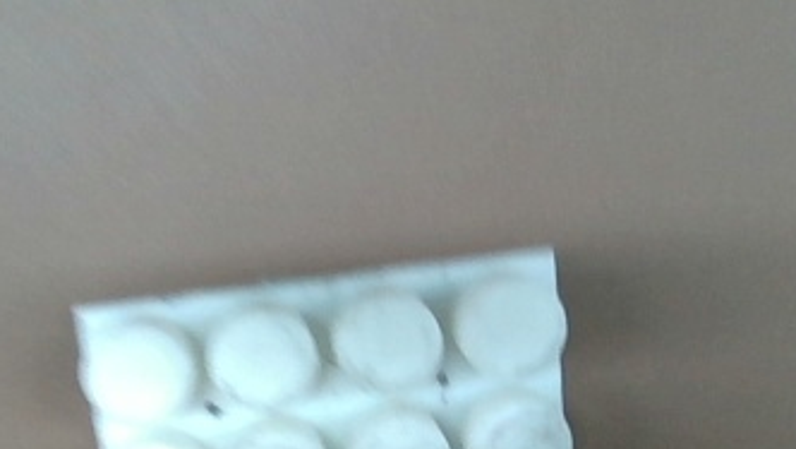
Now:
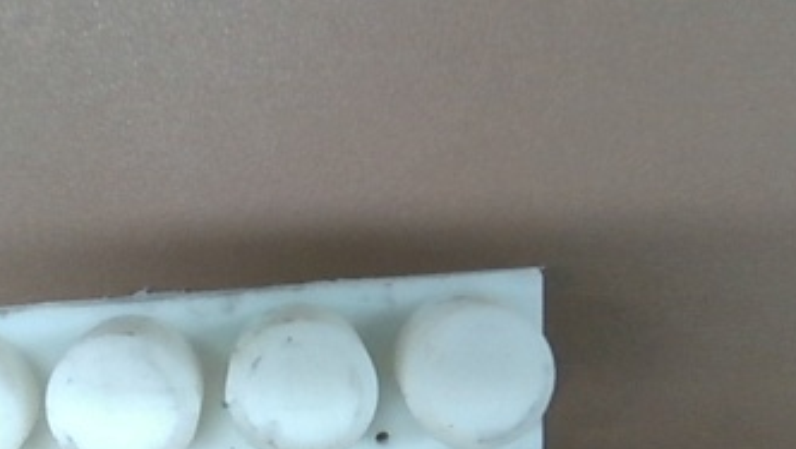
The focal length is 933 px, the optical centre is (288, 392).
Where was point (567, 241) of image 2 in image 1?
[571, 229]
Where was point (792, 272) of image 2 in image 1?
[739, 243]
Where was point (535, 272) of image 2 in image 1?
[548, 249]
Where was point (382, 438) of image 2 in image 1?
[444, 381]
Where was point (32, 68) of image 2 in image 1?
[185, 127]
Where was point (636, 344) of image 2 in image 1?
[627, 302]
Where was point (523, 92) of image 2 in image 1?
[534, 124]
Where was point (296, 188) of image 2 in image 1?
[374, 201]
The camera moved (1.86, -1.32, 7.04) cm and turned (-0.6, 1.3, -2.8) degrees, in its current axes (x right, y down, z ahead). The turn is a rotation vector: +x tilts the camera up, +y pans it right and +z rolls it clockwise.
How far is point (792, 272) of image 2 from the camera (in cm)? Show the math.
In image 1: (739, 243)
Lens distortion: small
Corrected for the turn = (739, 243) rotated by (0.6, -1.3, 2.8) degrees = (721, 256)
Disparity in x = 721 - 792 = -71 px
Pixels from centre = 721 - 288 = 433 px
Depth = (focal length * move right - pixels from centre * move ahead) / disparity = (933 * 1.86 - 433 * 7.04) / (-71) = (1735.38 - 3048.32) / (-71) = -1312.94 / (-71) = 18.5 cm
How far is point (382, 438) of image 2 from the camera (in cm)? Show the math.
In image 1: (444, 381)
Lens distortion: small
Corrected for the turn = (444, 381) rotated by (0.6, -1.3, 2.8) degrees = (423, 378)
Disparity in y = 378 - 438 = -60 px
Pixels from centre = 378 - 392 = -14 px
Depth = (focal length * move down - pixels from centre * move ahead) / disparity = (933 * (-1.32) - (-14) * 7.04) / (-60) = (-1231.56 - (-98.56)) / (-60) = -1133 / (-60) = 18.9 cm
